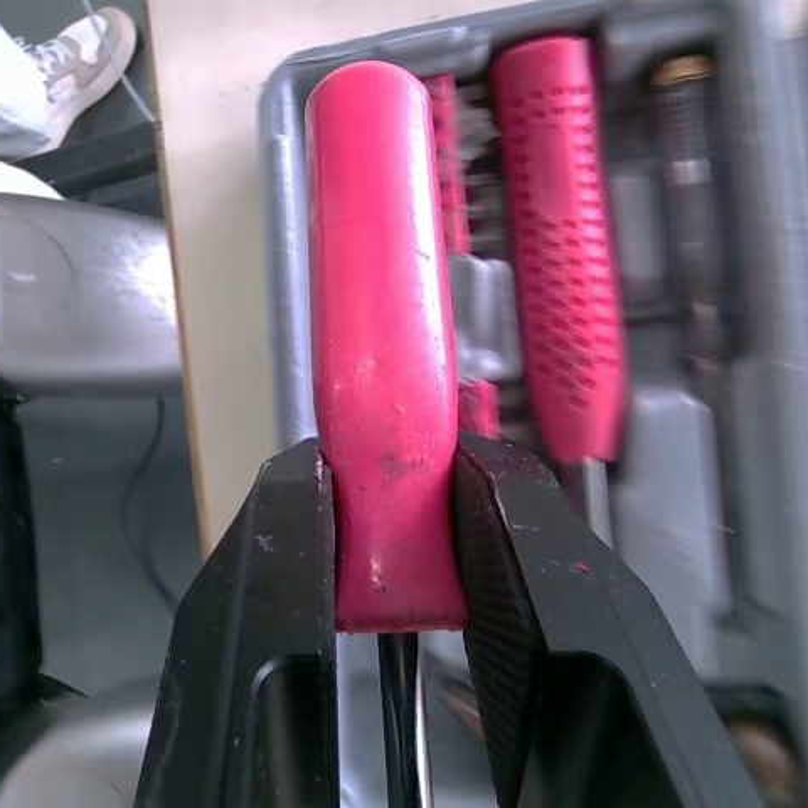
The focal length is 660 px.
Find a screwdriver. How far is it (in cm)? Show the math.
Position in the image: (541, 79)
Edge pixels: (516, 298), (617, 286)
Span in pixels = √((617 - 516)² + (298 - 286)²) = 102 px
True span ≈ 2.3 cm
Depth = focal length × true span / span in pixels = 660 × 2.3 / 102 = 14.9 cm
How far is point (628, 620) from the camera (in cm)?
5.9
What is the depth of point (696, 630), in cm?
14.2
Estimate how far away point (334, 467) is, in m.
0.084
